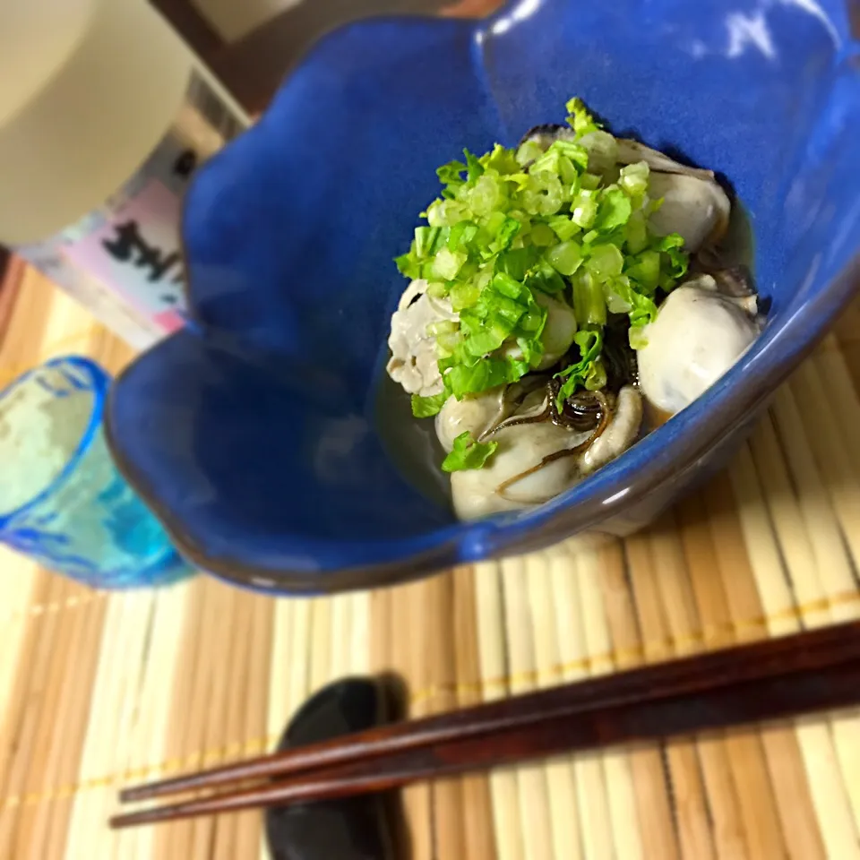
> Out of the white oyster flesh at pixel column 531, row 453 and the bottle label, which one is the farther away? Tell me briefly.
Probably the bottle label.
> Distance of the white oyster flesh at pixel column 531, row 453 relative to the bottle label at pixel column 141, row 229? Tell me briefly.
~14 centimetres
